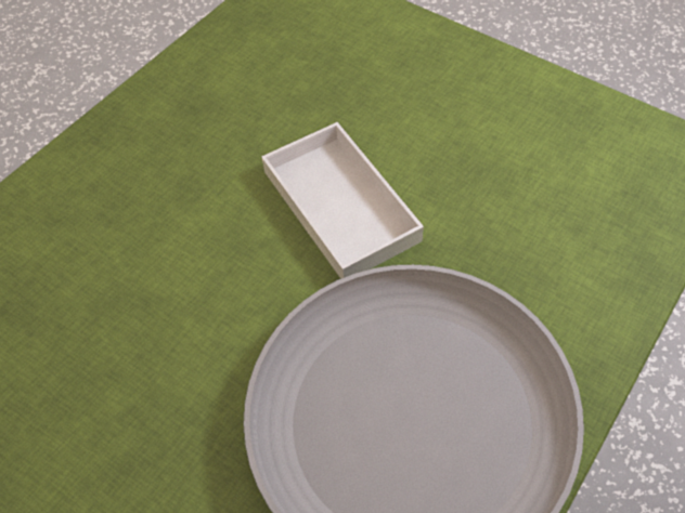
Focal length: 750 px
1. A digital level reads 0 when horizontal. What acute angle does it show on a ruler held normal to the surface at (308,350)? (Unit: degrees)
66 deg
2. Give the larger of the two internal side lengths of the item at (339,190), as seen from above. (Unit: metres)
0.13 metres
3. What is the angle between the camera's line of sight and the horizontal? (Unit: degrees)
56 deg
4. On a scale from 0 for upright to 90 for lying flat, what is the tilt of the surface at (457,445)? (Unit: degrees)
90 deg
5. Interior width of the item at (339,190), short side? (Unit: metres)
0.07 metres
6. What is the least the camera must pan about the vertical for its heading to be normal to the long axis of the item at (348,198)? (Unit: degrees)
59 deg
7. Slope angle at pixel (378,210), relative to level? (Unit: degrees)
0 deg
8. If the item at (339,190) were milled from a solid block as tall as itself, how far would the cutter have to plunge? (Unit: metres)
0.02 metres
